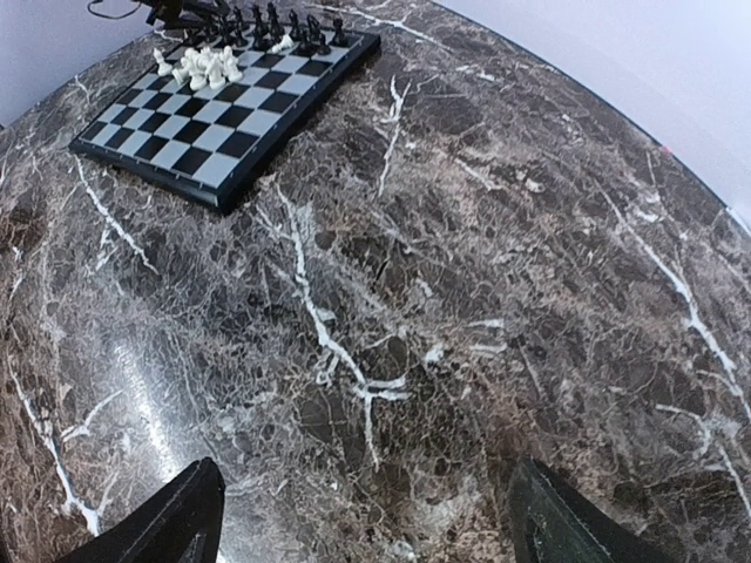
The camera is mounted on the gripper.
**Question:** Up or down in the image to point at the board at (202, 143)?
A. down
B. up
**Answer:** B. up

**Question:** Would the board at (202, 143) remain out ahead of the end effector after it moves 200 mm forward?
A. No
B. Yes
**Answer:** B. Yes

**Question:** lateral offset of the board at (202, 143) from the gripper fingers?
A. 154 mm right
B. 154 mm left
**Answer:** B. 154 mm left

